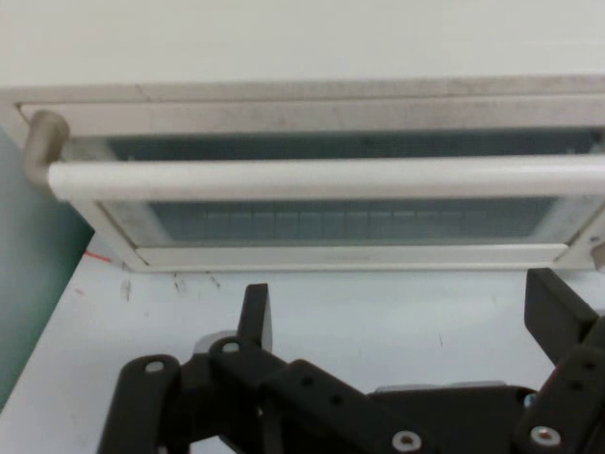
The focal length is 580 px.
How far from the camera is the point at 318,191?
35.7 centimetres

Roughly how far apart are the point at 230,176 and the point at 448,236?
278 millimetres

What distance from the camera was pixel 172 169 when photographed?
35.8cm

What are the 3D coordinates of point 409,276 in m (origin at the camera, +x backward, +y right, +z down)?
(-0.586, 0.108, 0.050)

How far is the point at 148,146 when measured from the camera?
406mm

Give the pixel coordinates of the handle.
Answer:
[323,176]

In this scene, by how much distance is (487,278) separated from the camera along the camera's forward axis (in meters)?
0.578

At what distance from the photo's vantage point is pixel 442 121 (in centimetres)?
35.0

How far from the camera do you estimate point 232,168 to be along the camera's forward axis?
357 mm

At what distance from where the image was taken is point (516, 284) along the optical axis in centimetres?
56.9

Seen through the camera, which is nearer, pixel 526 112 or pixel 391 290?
pixel 526 112

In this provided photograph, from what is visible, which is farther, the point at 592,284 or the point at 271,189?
the point at 592,284

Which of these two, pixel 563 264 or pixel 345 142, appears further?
pixel 563 264

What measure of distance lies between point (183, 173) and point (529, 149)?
23.4cm

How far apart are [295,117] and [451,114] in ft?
0.302

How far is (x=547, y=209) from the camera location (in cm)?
49.7

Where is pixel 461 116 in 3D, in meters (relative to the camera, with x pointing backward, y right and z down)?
(-0.346, 0.094, -0.065)
